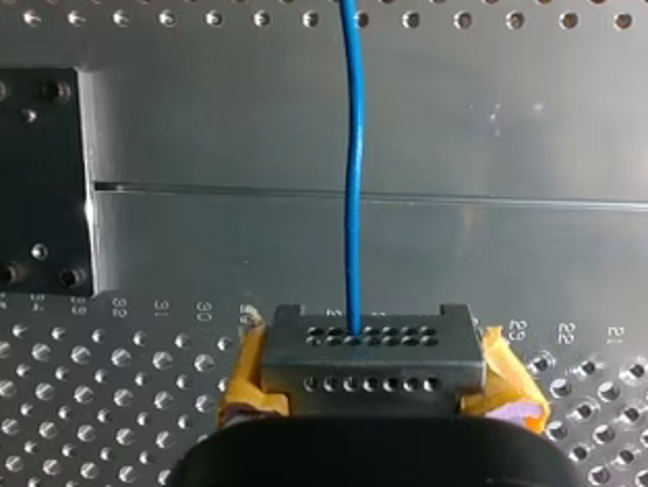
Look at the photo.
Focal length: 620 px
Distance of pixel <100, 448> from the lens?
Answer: Maybe 309 mm.
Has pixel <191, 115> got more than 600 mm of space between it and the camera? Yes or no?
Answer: no
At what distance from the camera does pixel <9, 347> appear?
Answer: Looks like 307 mm.
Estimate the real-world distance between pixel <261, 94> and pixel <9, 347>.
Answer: Somewhere around 173 mm.
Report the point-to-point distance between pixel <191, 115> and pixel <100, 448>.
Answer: The distance is about 168 mm.
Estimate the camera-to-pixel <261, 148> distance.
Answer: It's about 268 mm away.
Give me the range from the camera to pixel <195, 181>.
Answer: That's 276 mm.
